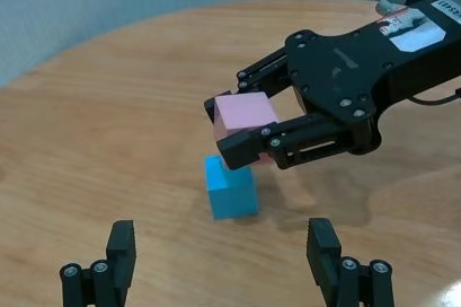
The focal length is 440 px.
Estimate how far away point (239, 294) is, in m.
0.251
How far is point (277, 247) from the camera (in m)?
0.270
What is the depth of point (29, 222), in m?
0.320
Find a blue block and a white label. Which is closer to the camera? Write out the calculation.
Blue block: at (232, 187), depth ~ 27.5 cm
White label: at (454, 10), depth ~ 23.6 cm
Comparison: 23.6 < 27.5
Answer: white label
